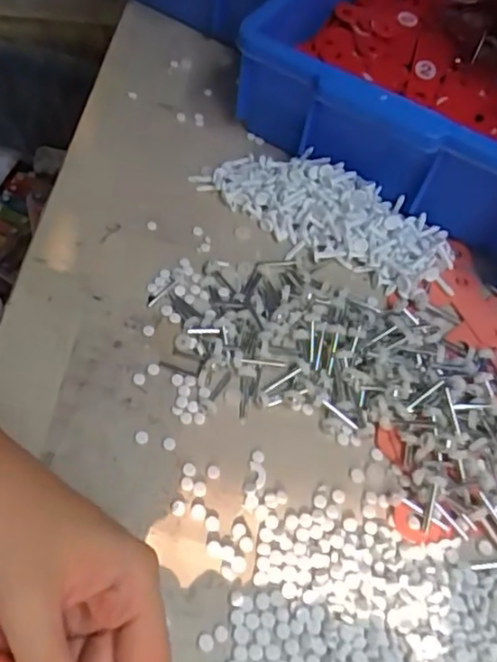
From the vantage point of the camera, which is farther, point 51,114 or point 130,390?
point 51,114

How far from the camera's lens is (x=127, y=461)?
359 mm

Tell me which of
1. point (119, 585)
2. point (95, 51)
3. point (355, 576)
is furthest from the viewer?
point (95, 51)

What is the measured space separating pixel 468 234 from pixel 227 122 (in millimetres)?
209

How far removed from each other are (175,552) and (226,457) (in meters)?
0.059

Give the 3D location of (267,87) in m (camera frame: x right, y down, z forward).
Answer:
(0.014, -0.179, 0.434)

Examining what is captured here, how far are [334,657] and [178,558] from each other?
0.294ft

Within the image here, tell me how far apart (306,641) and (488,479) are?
0.134 m

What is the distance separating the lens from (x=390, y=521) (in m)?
0.359

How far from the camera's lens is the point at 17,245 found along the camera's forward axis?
3.143 feet

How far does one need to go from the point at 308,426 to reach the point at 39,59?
0.795 meters

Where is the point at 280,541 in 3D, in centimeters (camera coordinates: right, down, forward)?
(1.6, 11.4, 34.7)

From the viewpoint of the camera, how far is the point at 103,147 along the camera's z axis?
18.58 inches

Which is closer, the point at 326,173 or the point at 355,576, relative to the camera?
the point at 355,576

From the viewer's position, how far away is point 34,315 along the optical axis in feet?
1.291

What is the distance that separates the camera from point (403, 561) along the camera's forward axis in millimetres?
348

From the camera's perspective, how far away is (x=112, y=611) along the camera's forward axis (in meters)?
0.262

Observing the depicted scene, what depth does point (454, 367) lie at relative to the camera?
39.5cm

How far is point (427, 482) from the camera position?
358 millimetres

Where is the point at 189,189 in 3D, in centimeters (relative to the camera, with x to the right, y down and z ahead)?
(-4.5, -11.0, 46.2)

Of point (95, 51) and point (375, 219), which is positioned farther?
point (95, 51)

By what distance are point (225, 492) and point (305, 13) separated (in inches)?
14.88

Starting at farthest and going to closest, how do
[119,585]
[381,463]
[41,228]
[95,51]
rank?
[95,51], [41,228], [381,463], [119,585]
